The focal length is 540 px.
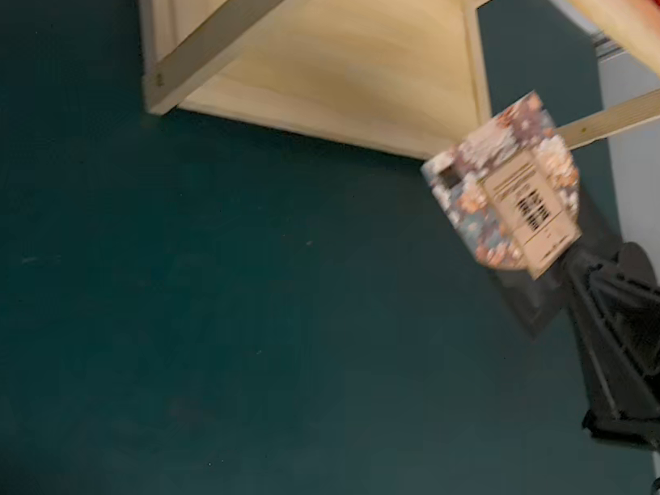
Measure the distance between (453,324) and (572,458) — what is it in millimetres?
220

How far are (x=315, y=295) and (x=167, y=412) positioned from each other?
0.354ft

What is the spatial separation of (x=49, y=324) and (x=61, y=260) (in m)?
0.028

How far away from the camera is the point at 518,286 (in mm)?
228

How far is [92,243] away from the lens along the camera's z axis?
1.002ft

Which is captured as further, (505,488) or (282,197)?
(505,488)

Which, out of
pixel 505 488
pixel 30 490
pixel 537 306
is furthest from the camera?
pixel 505 488

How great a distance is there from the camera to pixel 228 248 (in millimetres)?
346

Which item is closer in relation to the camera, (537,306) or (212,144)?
(537,306)

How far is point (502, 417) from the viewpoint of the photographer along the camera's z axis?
466mm

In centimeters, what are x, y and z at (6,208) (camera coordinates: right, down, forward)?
(-13.3, -1.5, 28.9)

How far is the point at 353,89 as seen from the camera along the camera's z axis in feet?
1.322

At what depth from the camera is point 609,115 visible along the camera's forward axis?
0.404m

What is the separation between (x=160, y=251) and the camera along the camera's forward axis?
32.3 centimetres

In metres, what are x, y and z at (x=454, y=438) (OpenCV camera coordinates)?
(0.099, 0.144, 0.424)

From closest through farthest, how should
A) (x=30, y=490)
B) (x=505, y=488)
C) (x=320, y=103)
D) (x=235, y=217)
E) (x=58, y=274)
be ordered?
1. (x=30, y=490)
2. (x=58, y=274)
3. (x=235, y=217)
4. (x=320, y=103)
5. (x=505, y=488)

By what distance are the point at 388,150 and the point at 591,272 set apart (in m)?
0.215

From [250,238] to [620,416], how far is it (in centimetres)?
23.2

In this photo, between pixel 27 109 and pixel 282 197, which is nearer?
pixel 27 109

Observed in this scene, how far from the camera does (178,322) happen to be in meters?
0.320

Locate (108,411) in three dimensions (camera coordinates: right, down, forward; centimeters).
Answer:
(-9.7, 7.3, 29.4)

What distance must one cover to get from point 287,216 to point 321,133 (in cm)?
5.6

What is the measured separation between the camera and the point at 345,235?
15.70 inches
